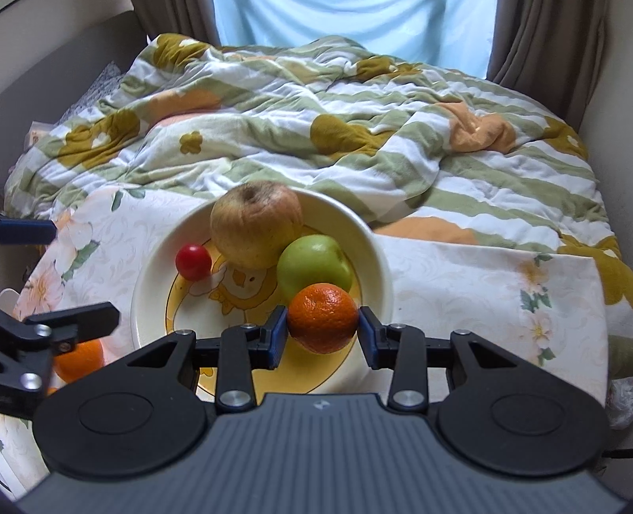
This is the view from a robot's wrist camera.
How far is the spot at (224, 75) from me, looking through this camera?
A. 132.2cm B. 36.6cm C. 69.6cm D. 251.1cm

C.

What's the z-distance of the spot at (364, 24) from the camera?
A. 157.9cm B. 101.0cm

B.

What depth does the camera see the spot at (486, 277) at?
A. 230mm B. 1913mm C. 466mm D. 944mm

A.

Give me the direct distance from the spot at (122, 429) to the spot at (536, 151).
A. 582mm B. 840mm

B.

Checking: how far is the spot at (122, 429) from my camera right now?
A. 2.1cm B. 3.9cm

B.

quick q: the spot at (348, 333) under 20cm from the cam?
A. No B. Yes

B.

